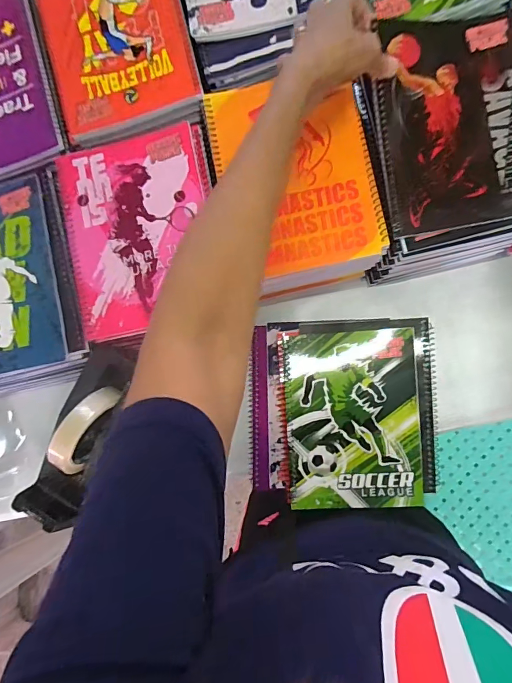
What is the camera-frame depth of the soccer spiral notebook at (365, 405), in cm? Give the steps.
Edges: (355, 322), (355, 508)
Physical size parallel to the image plane ~ 21.4 cm
Size in the image = 508 - 322 = 186 px
Focal length ~ 410 px
Depth = focal length * physical size / size in the image = 410 * 21.4 / 186 = 47.2 cm
